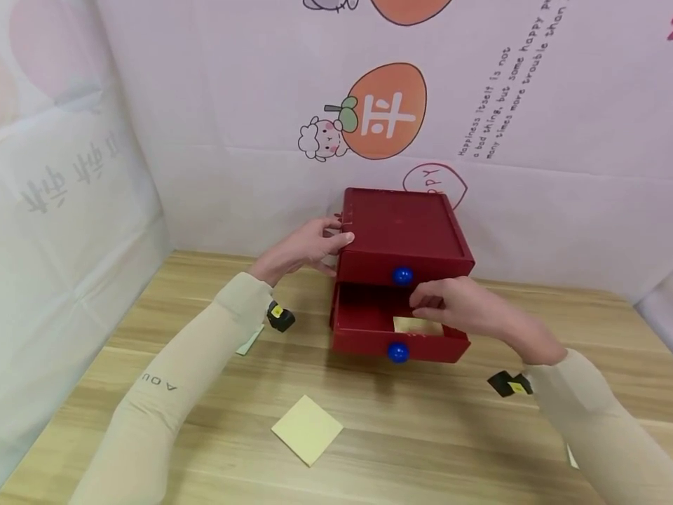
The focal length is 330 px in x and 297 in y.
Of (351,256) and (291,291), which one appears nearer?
(351,256)

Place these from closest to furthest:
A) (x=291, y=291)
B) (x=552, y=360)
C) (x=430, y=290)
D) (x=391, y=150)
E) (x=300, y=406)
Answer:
(x=552, y=360), (x=430, y=290), (x=300, y=406), (x=391, y=150), (x=291, y=291)

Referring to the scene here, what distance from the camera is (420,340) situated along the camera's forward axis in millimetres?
483

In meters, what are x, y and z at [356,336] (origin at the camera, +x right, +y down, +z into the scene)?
(0.027, 0.134, 0.490)

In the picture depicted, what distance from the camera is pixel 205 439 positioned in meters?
0.452

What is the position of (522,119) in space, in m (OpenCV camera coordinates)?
(0.271, -0.219, 0.537)

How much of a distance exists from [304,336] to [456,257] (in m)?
0.305

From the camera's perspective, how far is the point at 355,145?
1.882 ft

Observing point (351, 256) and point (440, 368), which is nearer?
point (351, 256)

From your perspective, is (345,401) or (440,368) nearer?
(345,401)

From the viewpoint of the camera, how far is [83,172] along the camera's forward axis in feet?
1.472

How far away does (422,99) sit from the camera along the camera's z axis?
0.517 m

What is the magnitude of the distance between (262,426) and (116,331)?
0.346 metres

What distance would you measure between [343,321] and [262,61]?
1.509 ft

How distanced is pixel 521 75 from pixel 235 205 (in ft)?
1.681

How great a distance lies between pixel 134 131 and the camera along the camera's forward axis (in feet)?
1.809

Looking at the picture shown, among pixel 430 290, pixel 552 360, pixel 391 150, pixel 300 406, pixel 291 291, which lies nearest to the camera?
pixel 552 360

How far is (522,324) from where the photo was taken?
15.22 inches

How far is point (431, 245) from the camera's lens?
1.688 feet

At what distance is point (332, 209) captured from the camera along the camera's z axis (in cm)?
67.2

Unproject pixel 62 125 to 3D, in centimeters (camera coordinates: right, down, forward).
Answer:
(-36.5, -18.9, 39.9)

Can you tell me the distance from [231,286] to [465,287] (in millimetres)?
283

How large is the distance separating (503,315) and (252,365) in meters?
0.390
